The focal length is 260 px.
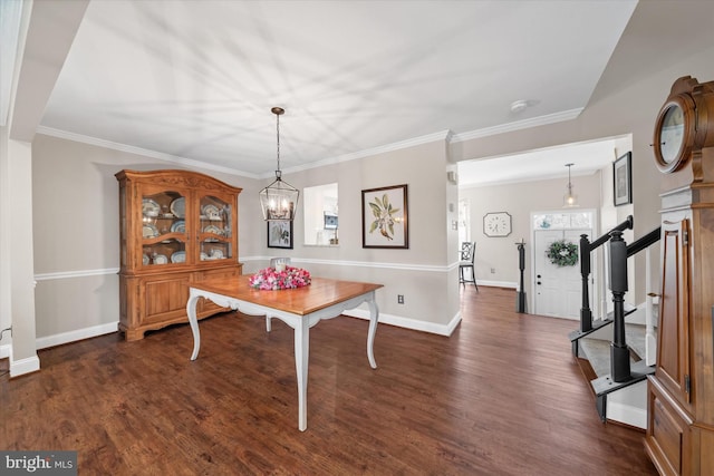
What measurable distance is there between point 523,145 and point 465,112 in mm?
838

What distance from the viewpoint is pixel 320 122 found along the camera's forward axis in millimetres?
2779

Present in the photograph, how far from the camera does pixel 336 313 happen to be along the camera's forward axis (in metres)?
1.96

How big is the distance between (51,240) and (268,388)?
3085mm

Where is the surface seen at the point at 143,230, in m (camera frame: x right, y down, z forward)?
(-2.75, -0.10, 3.33)

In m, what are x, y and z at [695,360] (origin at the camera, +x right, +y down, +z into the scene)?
(1.45, 0.52, 1.11)

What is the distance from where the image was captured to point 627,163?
250 cm

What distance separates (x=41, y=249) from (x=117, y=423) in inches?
96.9

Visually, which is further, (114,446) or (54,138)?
(54,138)

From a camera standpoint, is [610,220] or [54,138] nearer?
[54,138]

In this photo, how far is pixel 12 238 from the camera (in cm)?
231

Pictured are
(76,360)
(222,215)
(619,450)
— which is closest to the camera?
(619,450)

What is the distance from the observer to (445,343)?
9.71 ft

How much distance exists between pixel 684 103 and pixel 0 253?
527 cm

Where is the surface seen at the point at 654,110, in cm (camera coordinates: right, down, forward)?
(259, -111, 226)

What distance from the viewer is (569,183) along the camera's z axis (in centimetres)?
517

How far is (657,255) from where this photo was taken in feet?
7.52

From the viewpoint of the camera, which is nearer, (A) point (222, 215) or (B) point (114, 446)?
(B) point (114, 446)

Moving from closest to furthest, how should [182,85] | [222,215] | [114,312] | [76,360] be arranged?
[182,85] < [76,360] < [114,312] < [222,215]

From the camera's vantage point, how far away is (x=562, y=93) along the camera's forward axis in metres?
2.26

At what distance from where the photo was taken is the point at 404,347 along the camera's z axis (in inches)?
113

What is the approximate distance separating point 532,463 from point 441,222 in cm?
229

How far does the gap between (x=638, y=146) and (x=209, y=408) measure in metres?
4.23
